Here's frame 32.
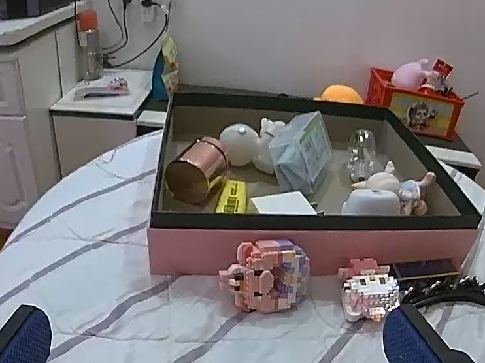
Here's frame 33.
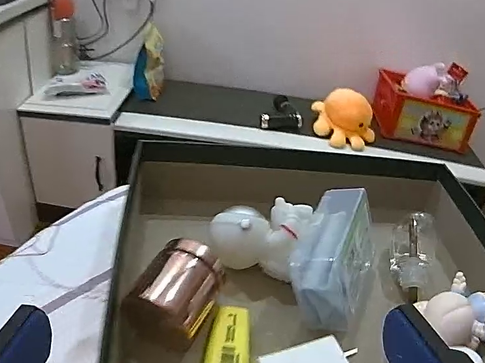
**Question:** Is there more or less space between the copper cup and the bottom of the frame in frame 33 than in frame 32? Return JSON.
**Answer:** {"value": "less"}

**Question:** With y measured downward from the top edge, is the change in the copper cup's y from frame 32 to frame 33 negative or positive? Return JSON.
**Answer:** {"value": "positive"}

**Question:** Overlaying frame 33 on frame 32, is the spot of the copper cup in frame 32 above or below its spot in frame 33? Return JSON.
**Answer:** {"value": "above"}

